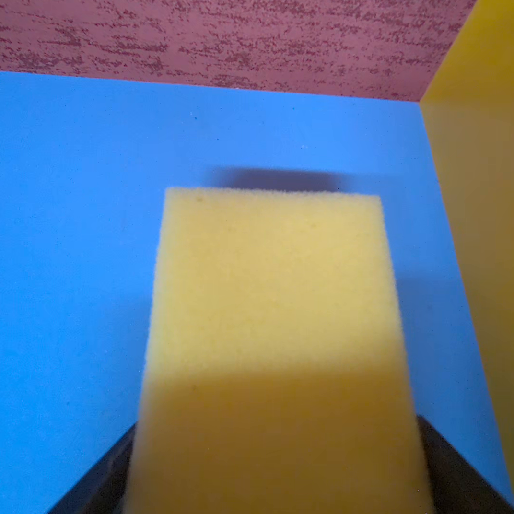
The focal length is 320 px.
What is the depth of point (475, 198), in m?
0.125
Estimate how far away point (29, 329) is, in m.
0.110
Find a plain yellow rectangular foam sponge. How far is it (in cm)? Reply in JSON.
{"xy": [260, 263], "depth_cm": 9.2}
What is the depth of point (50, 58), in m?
0.332
